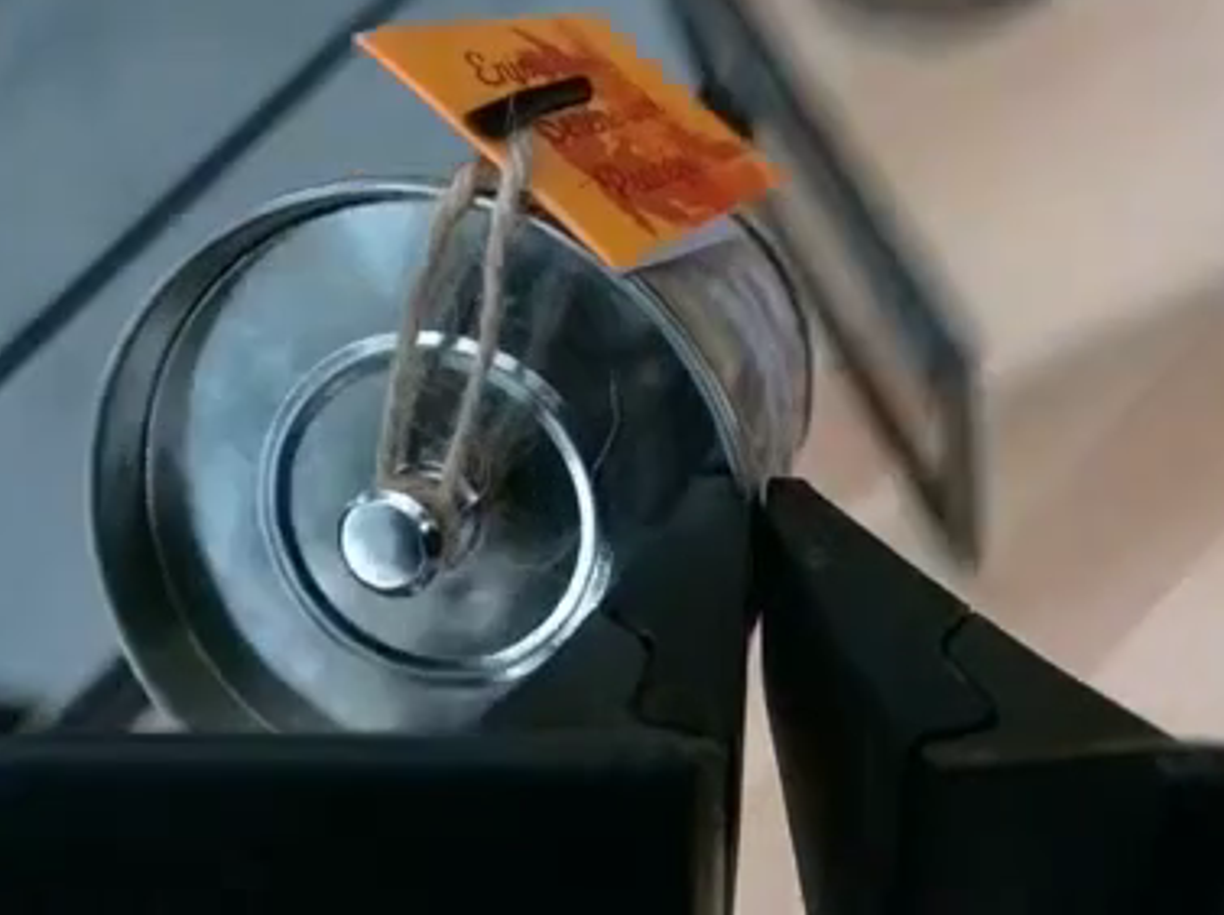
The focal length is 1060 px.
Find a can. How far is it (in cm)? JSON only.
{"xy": [306, 621], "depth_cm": 13.2}
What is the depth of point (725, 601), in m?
0.076
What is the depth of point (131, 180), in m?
1.854
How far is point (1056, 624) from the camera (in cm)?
35.0
